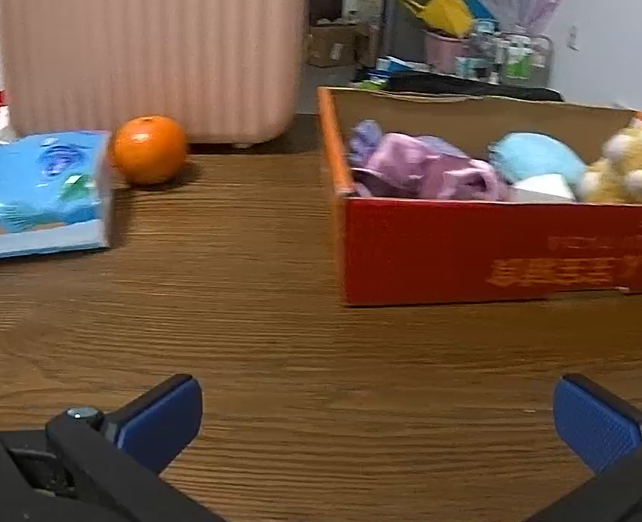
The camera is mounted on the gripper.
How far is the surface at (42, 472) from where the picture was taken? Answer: 8.7 centimetres
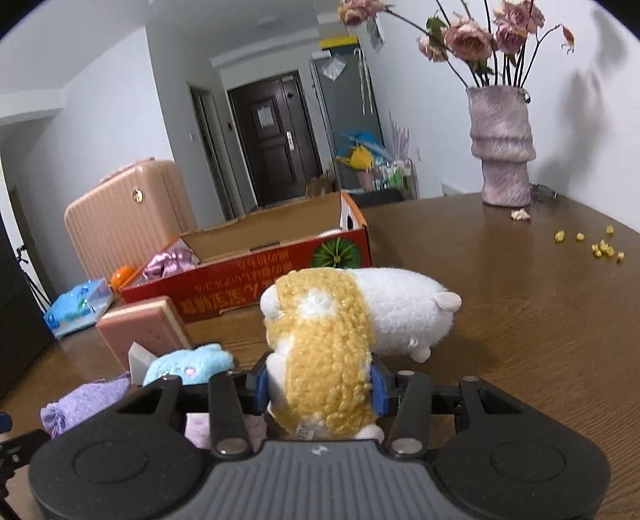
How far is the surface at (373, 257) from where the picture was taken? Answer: 40.0 centimetres
